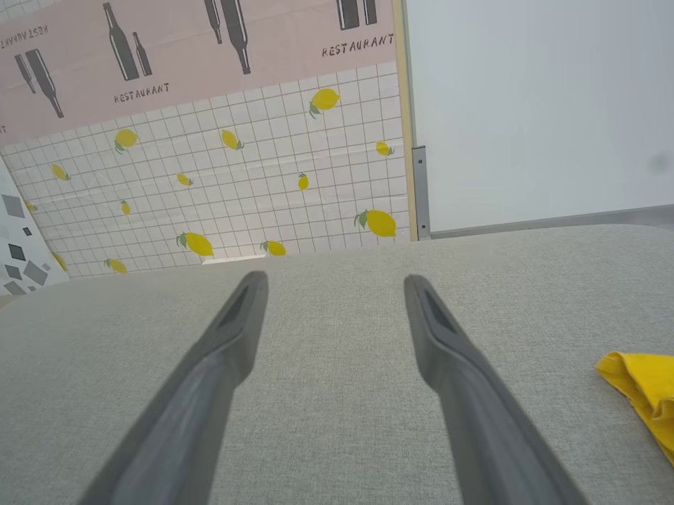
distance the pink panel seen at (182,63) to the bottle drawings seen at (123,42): 6 in
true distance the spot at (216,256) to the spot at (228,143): 14 in
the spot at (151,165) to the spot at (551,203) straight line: 47 in
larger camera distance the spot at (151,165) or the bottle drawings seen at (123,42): the spot at (151,165)
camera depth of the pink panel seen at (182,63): 33 in
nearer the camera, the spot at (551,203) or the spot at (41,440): the spot at (41,440)
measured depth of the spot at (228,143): 37 in
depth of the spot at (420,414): 9 in
